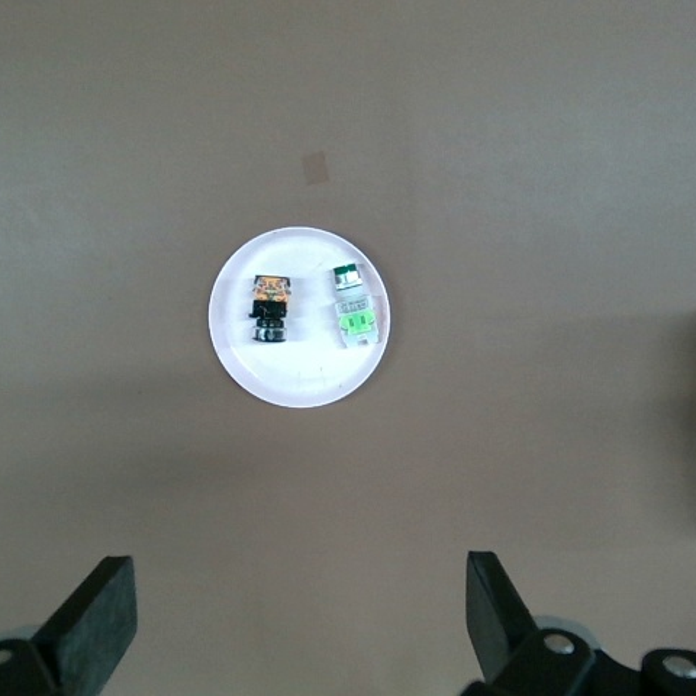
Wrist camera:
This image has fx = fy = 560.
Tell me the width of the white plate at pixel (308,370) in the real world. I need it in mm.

Just about 186 mm.

